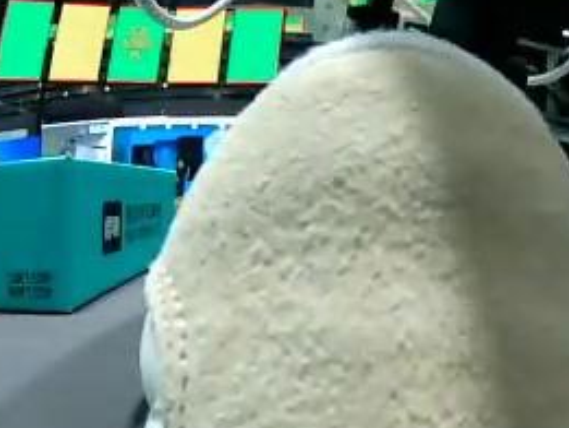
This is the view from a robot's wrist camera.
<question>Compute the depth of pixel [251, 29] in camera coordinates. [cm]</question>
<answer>Approximately 517.8 cm.</answer>
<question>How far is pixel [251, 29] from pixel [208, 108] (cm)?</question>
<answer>Roughly 106.3 cm in a straight line.</answer>
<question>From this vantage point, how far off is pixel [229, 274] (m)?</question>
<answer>The camera is 0.062 m from pixel [229, 274].</answer>
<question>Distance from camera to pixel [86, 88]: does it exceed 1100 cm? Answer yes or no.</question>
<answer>No</answer>
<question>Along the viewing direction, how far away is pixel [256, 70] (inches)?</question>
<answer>It's roughly 203.5 in from the lens.</answer>
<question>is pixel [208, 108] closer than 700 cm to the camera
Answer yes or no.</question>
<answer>Yes</answer>
